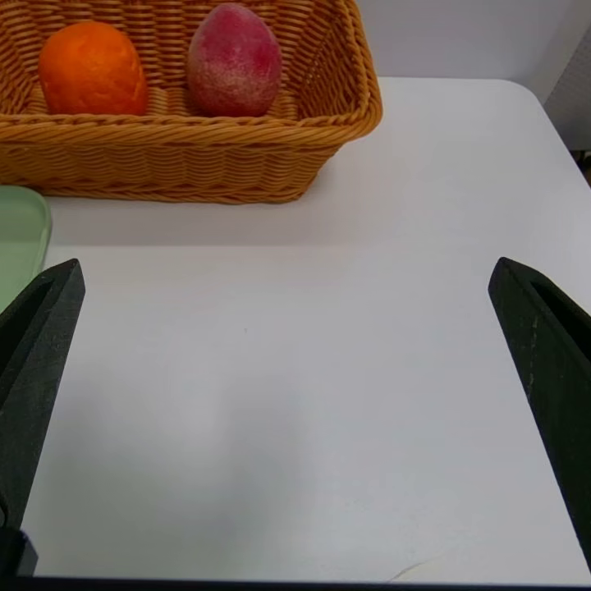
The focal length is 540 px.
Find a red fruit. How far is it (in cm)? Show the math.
Position in the image: (232, 54)
Opposite edges: (188, 59), (281, 59)
Size in the image = 281 - 188 = 93 px
True size ~ 6.7 cm
Depth = focal length * true size / size in the image = 540 * 6.7 / 93 = 38.9 cm
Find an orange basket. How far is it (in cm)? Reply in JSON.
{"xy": [171, 154], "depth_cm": 33.2}
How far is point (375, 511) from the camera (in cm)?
26.4
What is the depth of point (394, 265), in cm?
36.6
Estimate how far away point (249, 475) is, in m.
0.272
